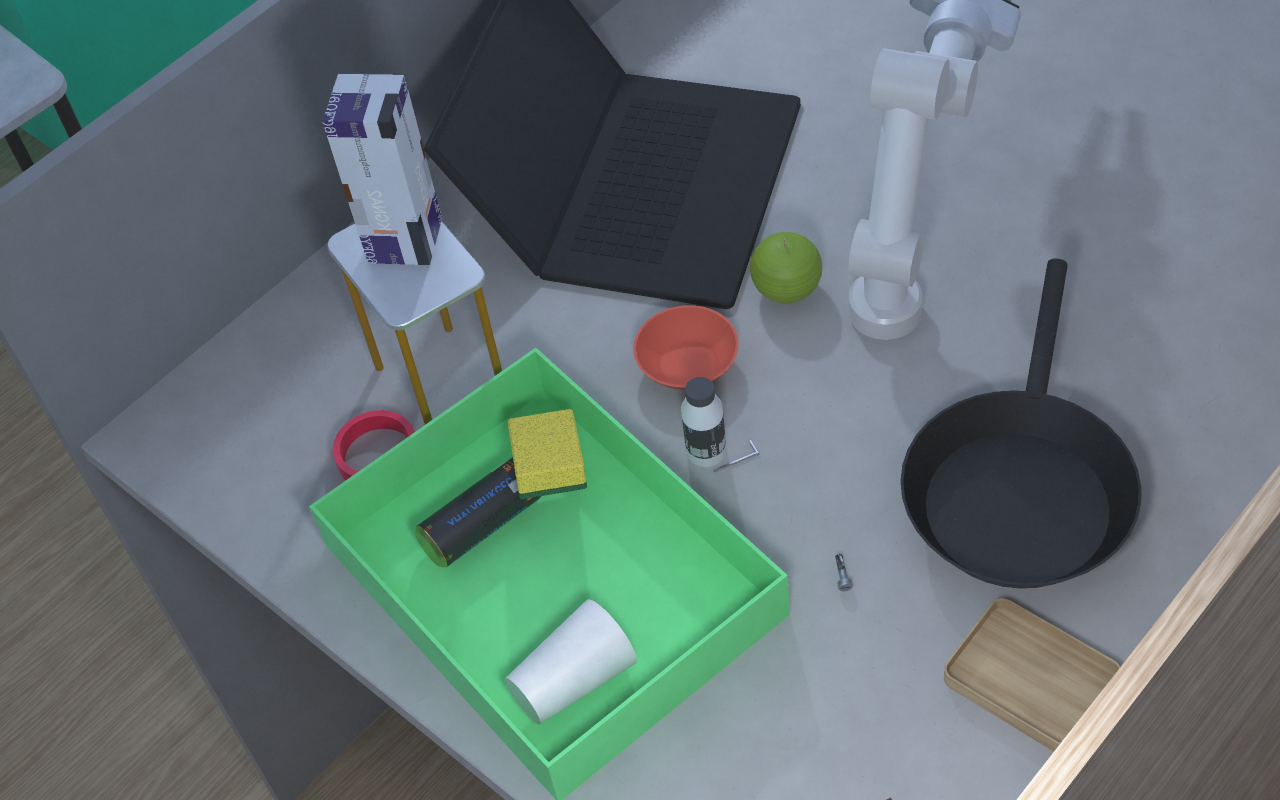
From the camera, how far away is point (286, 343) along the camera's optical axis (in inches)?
82.06

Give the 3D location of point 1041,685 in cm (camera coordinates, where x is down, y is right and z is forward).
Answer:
(27.5, 38.7, 172.4)

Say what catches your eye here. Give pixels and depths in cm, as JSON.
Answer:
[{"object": "sponge", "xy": [546, 454], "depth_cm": 183.1}, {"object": "bolt", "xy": [843, 580], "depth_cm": 180.2}]

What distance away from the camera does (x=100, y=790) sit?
281.3 centimetres

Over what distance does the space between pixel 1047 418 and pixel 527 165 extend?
0.672 meters

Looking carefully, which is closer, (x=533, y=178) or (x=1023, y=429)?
(x=1023, y=429)

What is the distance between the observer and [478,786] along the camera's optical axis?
2.756 m

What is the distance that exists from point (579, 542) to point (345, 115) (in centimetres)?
50.3

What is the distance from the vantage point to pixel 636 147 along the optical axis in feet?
7.242

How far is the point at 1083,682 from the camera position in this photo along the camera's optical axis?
5.650ft

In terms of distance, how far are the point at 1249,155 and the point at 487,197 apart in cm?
90.1

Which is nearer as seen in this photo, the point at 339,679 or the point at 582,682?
the point at 582,682

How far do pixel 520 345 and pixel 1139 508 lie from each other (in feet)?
2.323

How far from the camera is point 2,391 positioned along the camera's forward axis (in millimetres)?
3336

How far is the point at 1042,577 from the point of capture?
1.795 metres

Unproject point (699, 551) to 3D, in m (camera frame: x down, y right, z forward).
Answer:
(0.157, 0.062, 1.854)

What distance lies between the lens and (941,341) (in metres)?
1.995

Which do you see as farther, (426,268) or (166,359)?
(166,359)
